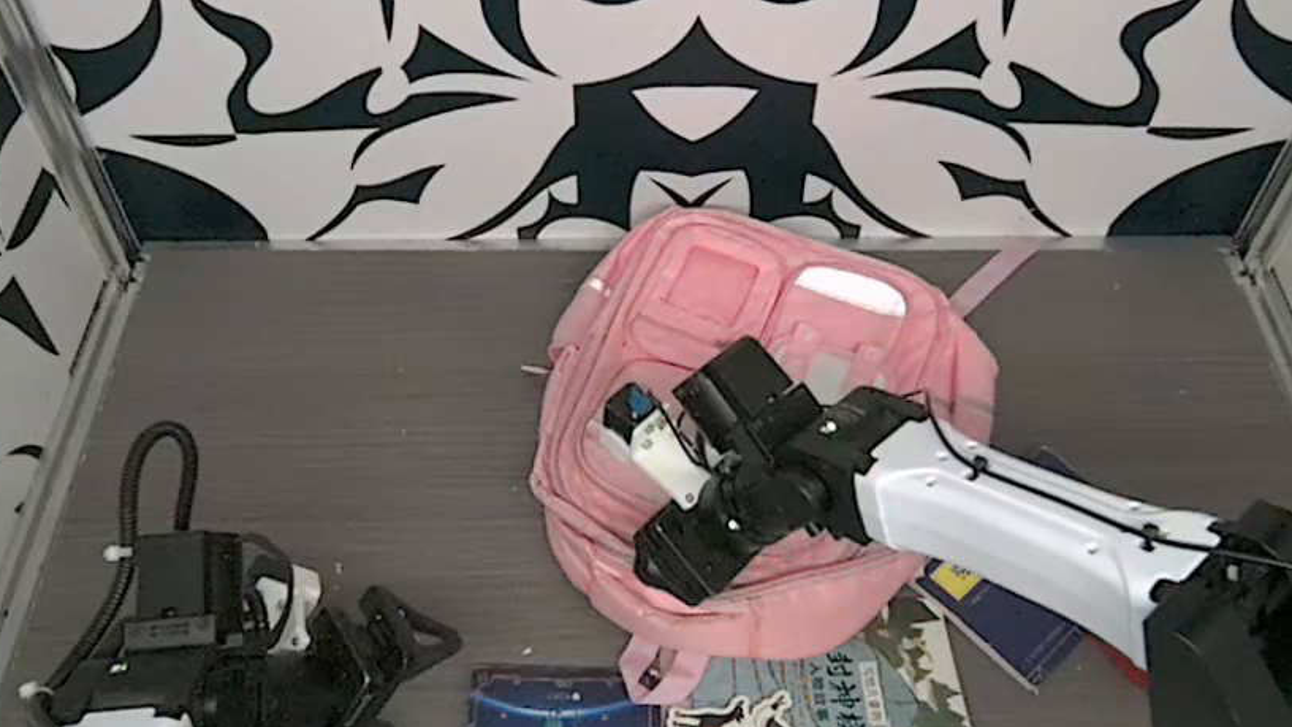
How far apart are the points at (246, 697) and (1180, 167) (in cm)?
102.4
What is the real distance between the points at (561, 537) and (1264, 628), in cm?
54.2
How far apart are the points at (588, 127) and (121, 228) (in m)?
0.508
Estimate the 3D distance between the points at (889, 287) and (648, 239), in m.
0.235
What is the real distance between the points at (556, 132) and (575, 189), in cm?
7.3
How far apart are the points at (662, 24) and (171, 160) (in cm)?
51.6
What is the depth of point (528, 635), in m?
0.962
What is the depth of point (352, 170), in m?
1.213
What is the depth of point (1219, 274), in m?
1.253
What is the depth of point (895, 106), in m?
1.169
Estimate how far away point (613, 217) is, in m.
1.265
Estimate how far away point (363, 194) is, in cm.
123.8
